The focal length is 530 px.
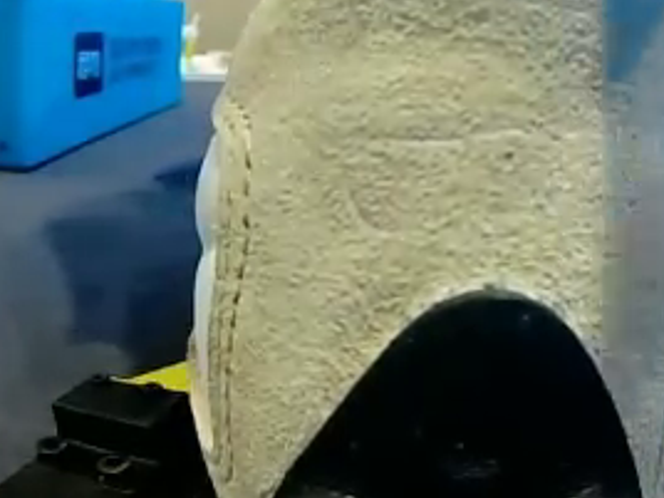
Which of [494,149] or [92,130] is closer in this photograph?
[494,149]

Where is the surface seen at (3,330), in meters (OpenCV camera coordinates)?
(-0.127, 0.037, 0.172)

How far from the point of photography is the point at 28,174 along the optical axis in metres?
0.348

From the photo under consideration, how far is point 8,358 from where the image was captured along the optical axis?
158mm

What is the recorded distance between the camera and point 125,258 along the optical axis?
23.9 cm

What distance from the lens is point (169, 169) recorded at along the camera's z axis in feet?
1.255

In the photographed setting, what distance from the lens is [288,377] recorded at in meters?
0.055

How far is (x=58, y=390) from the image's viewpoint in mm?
148

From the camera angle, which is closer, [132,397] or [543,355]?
[543,355]

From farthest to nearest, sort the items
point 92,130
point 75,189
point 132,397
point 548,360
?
point 92,130, point 75,189, point 132,397, point 548,360

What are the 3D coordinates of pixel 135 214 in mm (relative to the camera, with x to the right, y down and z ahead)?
(-116, -16, 294)

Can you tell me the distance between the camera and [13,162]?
349 mm

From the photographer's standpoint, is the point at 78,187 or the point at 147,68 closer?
the point at 78,187

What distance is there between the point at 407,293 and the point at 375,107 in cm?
1.9

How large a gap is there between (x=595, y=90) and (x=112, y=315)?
18.9cm

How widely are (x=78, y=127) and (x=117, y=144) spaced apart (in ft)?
0.141

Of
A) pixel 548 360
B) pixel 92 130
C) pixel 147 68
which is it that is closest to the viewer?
pixel 548 360

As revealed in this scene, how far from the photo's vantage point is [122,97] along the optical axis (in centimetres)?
50.0

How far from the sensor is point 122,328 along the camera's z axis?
18.6cm

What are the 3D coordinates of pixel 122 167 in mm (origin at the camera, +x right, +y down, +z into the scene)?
(-164, -56, 382)
